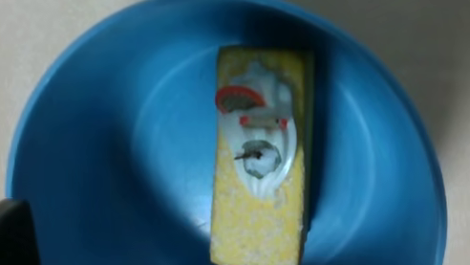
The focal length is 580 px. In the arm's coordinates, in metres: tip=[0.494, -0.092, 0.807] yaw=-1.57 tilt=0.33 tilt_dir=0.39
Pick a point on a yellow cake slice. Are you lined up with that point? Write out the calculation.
Yellow cake slice: at (262, 162)
Going straight down, the gripper lands at: (277, 189)
Offset right in the picture: about -0.005 m
Offset up in the picture: about 0.008 m
Picture right, in the arm's axes = (cos(yaw), sin(yaw)) = (cos(-1.57), sin(-1.57)) = (0.001, -1.000)
Picture up, in the arm's axes = (-sin(yaw), cos(yaw)) = (1.000, 0.001)
Move = offset right * picture right + offset up * picture up = -0.005 * (0.001, -1.000) + 0.008 * (1.000, 0.001) = (0.008, 0.005) m
Goal = tip + move = (0.494, -0.092) + (0.008, 0.005) = (0.502, -0.087) m
Distance to move = sqrt(0.008^2 + 0.005^2) = 0.009 m
Lined up (within 0.02 m)? 0.009 < 0.02, so yes
